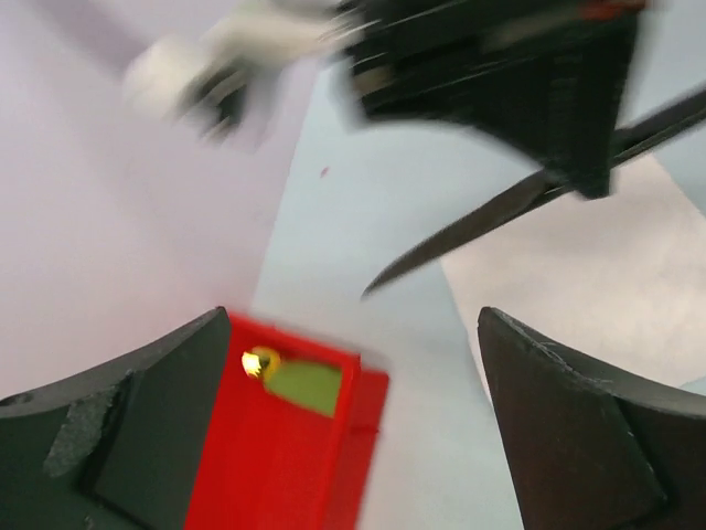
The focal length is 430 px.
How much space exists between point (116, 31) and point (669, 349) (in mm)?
633

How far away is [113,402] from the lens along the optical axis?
8.0 centimetres

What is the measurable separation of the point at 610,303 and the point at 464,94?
0.247 m

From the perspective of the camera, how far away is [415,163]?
0.506 metres

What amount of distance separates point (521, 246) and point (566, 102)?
241 mm

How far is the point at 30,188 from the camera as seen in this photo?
458mm

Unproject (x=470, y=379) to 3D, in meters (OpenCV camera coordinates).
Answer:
(0.104, 0.101, 0.393)

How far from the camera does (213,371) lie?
0.135 meters

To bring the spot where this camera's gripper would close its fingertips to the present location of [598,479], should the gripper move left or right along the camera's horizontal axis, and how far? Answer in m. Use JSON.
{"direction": "right", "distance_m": 0.045}

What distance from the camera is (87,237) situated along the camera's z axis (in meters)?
0.501

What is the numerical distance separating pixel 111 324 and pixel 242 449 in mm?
245

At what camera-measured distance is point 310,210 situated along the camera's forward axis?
62.8 cm

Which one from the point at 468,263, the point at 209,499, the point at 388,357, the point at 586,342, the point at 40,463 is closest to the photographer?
the point at 40,463

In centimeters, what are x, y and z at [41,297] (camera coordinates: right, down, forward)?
(-35.1, 3.3, 47.5)

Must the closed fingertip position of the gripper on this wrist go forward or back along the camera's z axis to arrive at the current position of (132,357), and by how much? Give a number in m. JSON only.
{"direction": "back", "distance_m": 0.049}

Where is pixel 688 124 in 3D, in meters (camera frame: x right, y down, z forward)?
(0.140, -0.061, 0.180)

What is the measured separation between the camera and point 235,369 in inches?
24.04

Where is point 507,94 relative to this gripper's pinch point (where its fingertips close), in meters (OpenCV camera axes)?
(0.058, -0.082, 0.010)

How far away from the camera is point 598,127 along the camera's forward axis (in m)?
0.169

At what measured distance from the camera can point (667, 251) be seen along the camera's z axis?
1.012ft

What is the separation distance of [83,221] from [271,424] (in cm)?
34.1

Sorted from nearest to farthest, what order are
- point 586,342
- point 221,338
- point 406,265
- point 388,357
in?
point 221,338 → point 406,265 → point 586,342 → point 388,357

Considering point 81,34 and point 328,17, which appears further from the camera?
point 81,34

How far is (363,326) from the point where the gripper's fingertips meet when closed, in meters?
0.356

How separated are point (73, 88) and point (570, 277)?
549 millimetres

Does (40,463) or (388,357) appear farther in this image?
(388,357)

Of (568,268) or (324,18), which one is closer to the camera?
(324,18)
